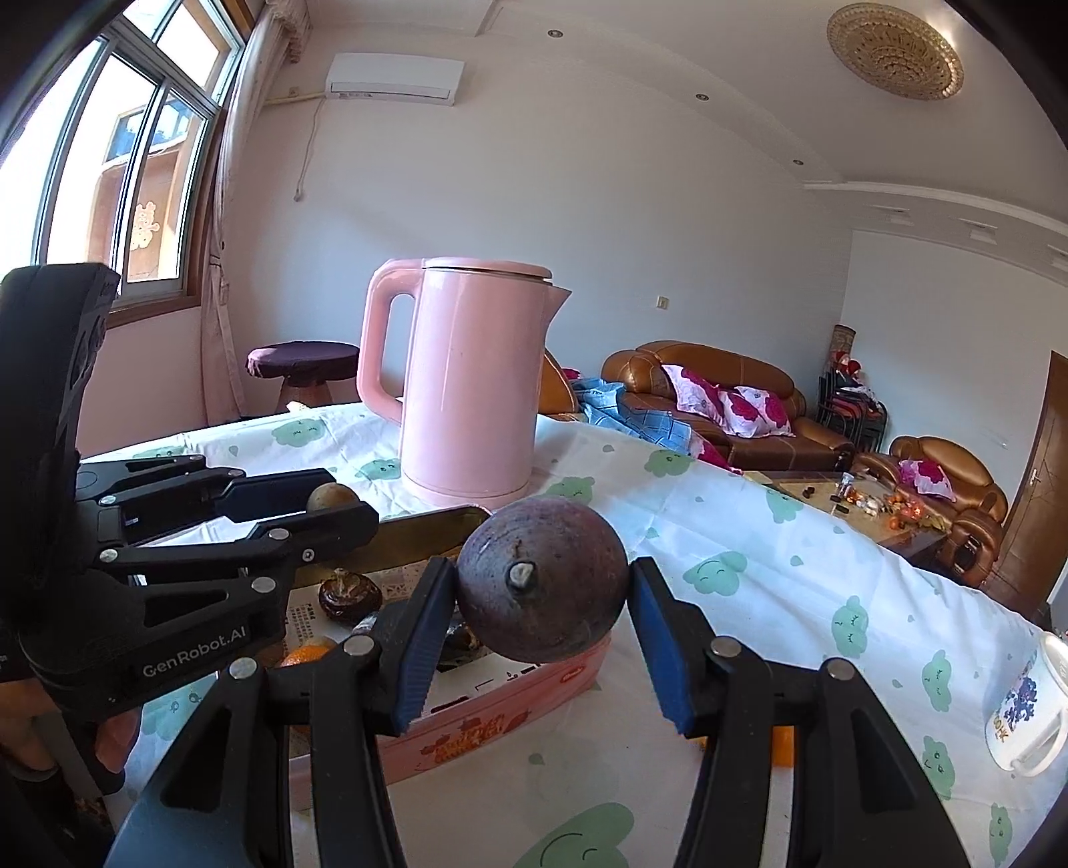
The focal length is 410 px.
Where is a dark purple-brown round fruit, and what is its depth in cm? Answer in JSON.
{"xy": [543, 571], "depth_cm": 9.9}
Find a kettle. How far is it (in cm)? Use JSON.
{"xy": [465, 417], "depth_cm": 36.2}
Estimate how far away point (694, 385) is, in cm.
235.8
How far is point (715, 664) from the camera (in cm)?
7.0
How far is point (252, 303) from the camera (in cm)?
184.8
